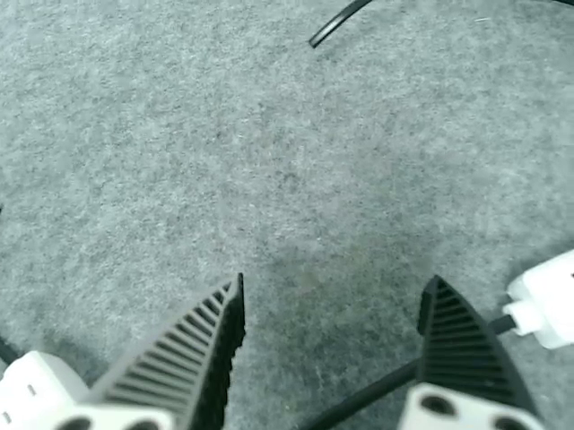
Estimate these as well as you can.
How far does the white outlet socket at (547,309) lie from the point of view of this shot? Roughly is fine. Answer: 15 cm
what depth is the spot at pixel (169,235) at
Roughly is fine. Answer: 20 cm
How far from the camera would you say the spot at pixel (398,373) is? Roughly is fine. Answer: 16 cm
Report the depth value at the spot at pixel (522,249). Roughly is fine. Answer: 17 cm
Work out whether the spot at pixel (215,325) or the spot at pixel (409,365) is the more distant one. Answer: the spot at pixel (409,365)
Would you say the spot at pixel (150,317) sits under 30 cm away from the camera? Yes or no? Answer: yes
